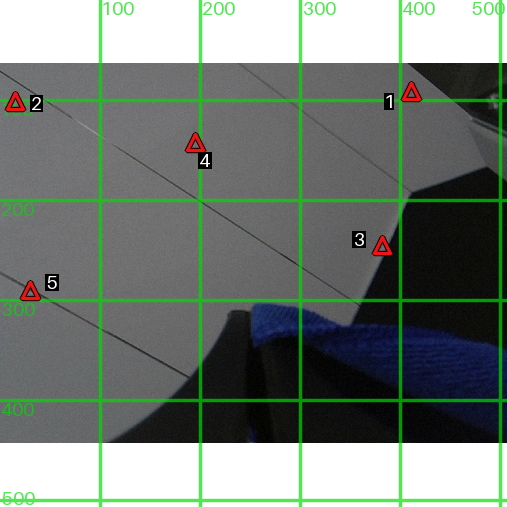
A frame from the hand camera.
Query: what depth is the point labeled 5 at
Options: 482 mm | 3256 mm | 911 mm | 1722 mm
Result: 911 mm
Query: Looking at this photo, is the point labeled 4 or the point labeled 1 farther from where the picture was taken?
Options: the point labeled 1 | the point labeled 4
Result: the point labeled 1
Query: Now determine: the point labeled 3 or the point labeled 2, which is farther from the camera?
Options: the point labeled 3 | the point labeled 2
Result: the point labeled 3
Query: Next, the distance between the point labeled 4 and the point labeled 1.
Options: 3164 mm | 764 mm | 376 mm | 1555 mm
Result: 764 mm
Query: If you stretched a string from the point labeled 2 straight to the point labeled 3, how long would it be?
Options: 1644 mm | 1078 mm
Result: 1078 mm
